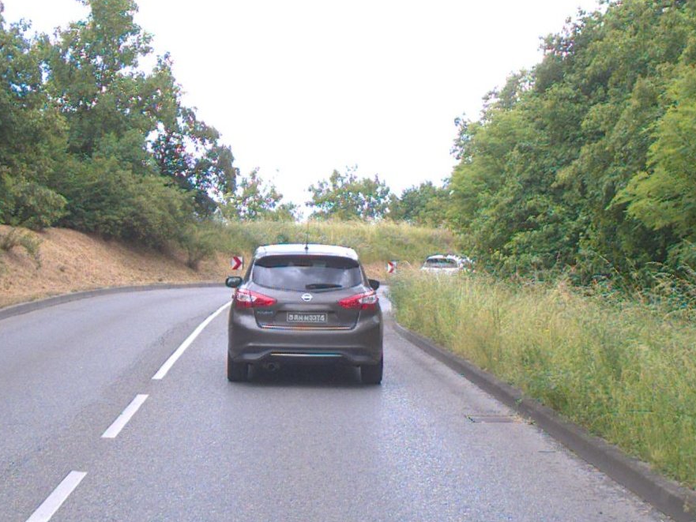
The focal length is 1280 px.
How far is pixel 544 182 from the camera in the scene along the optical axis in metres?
23.3

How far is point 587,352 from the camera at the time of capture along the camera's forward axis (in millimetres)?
11166

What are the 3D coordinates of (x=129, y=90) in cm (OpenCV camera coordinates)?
(-893, -664, 5163)

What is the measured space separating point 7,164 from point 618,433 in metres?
30.1

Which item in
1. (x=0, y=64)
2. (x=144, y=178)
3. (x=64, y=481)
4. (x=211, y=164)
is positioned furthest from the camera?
(x=211, y=164)

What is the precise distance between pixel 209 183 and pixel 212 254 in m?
9.22

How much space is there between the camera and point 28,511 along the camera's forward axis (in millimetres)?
7276

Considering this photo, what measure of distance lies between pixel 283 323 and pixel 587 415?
14.0ft

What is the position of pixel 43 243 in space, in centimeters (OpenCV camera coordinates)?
(-888, -48, 3678)

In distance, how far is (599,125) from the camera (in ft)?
73.9

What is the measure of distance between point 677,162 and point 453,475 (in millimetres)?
5955

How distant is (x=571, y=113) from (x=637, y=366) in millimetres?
13920

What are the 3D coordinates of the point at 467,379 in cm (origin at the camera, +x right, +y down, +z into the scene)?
(139, 133, 1505)

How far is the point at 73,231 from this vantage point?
151 feet

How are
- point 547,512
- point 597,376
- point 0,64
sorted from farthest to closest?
point 0,64, point 597,376, point 547,512

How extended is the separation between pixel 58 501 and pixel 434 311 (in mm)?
12579

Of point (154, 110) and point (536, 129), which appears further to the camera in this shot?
point (154, 110)

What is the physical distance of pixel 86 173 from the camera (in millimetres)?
46833

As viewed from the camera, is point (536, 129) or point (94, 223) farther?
point (94, 223)

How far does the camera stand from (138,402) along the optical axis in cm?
1238

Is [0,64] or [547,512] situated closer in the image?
[547,512]

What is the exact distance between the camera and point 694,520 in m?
7.39

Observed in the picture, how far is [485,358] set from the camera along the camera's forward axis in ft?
50.7
